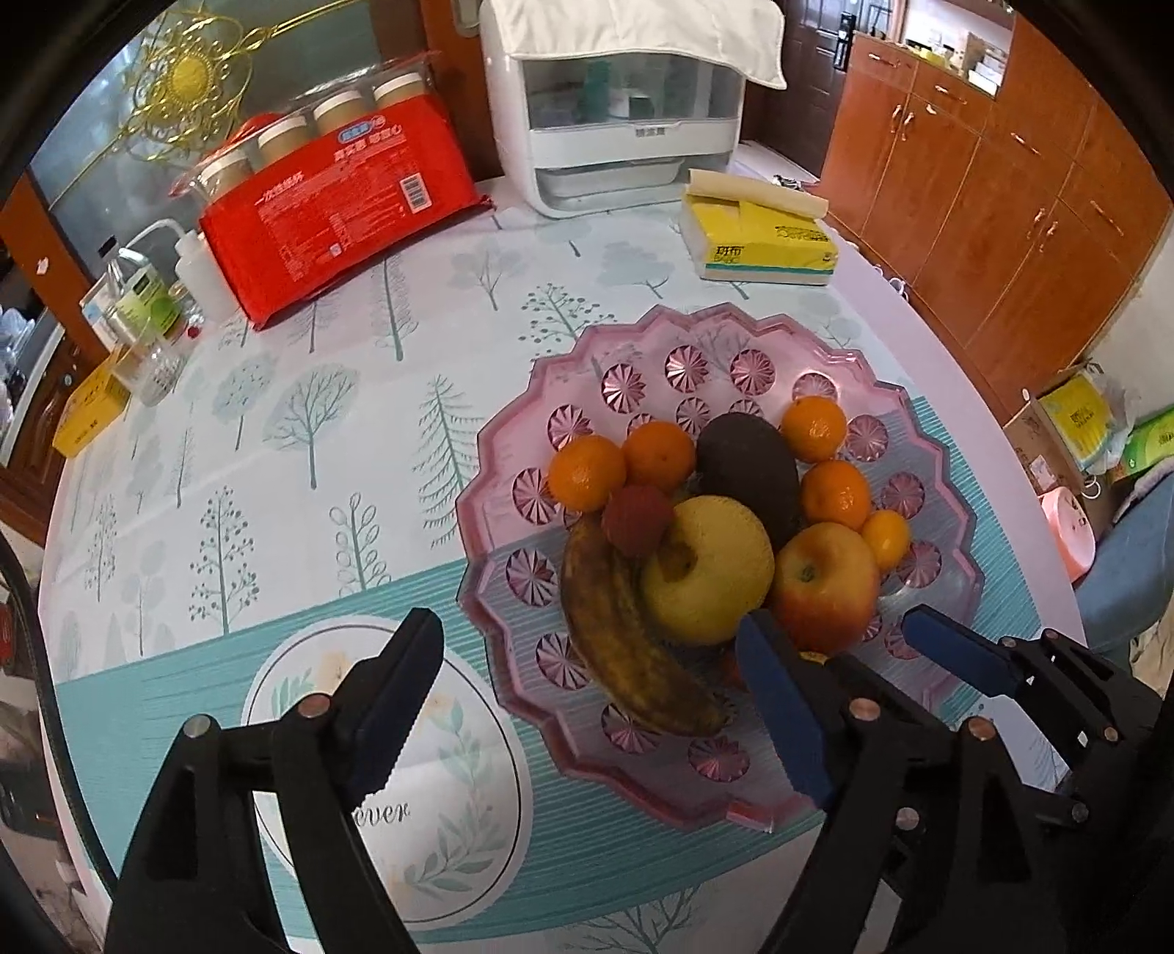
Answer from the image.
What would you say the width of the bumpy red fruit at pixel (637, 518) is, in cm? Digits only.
3
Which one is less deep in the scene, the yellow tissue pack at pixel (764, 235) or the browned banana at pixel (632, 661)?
browned banana
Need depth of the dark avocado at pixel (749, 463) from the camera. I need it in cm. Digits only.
22
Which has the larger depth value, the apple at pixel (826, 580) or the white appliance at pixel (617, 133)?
white appliance
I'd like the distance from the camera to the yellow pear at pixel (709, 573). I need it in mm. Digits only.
187
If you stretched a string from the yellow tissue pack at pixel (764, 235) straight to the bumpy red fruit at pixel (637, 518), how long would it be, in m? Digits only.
0.30
